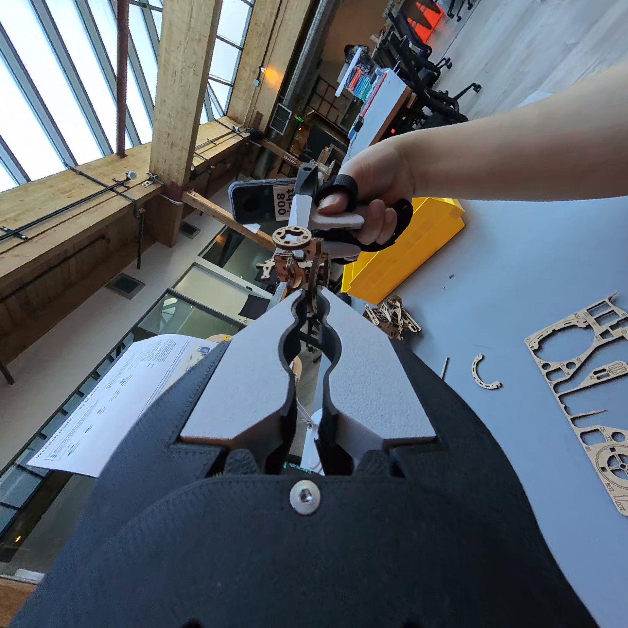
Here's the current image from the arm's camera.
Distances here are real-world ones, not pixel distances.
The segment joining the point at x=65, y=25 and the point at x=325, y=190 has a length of 621.5 cm.
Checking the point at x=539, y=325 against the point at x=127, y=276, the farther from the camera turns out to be the point at x=127, y=276.
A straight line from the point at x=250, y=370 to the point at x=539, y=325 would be 34.9 cm long.
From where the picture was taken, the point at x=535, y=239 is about 35.5 cm away.
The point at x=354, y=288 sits 63.7 cm from the camera.
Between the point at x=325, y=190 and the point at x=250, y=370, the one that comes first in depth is the point at x=250, y=370.
